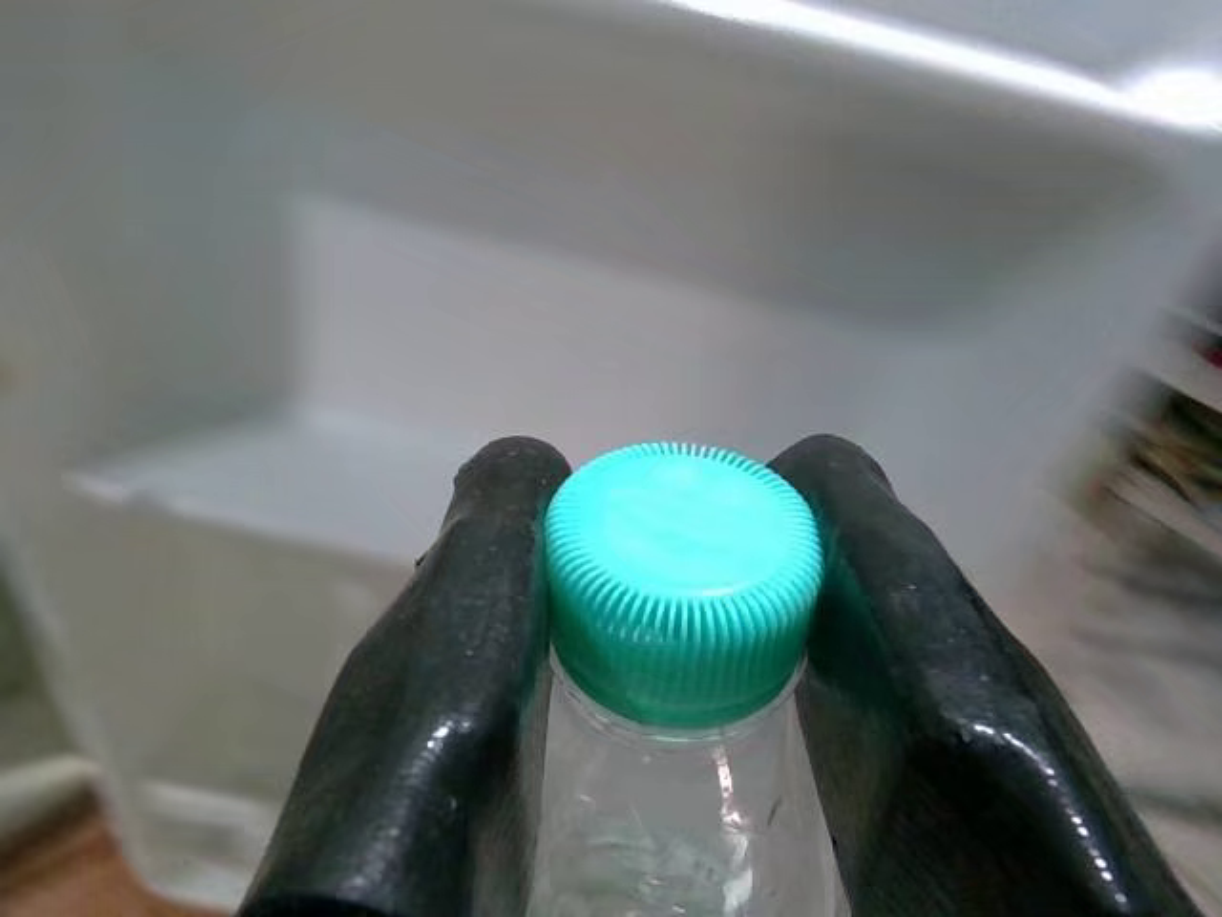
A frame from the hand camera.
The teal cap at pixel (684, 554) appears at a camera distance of 7.5 cm.
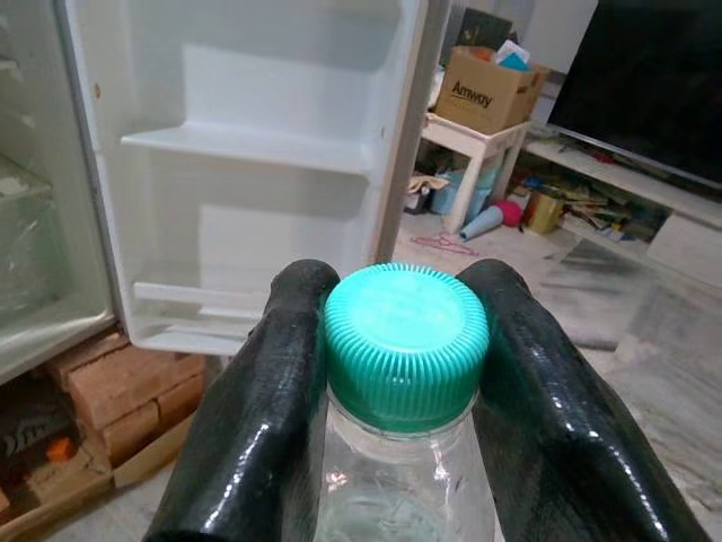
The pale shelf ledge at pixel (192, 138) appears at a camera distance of 57.8 cm.
